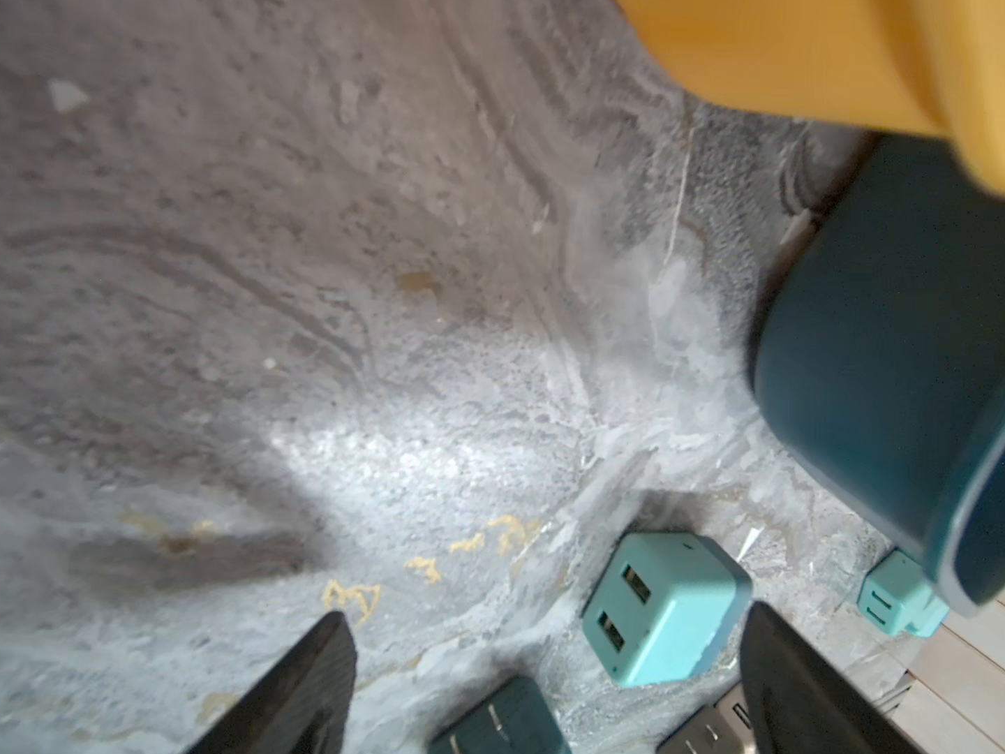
### in terms of distance from the camera, is the yellow bin @ column 752, row 2 farther or closer than the teal plug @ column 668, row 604?
Closer

### If the teal plug were slid to the yellow bin @ column 752, row 2, which way would it move in the image, down or up?
Up

### width of the teal plug less than 2.7 centimetres?
No

